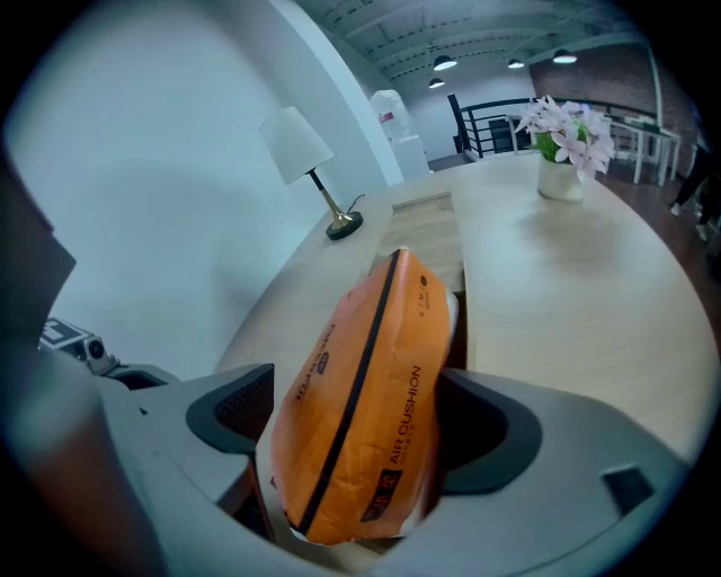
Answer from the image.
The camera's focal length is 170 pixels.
point 266,200 range from camera (m) = 0.559
point 492,299 distance from lens (m) = 0.185
range to point 299,345 (m) = 0.293
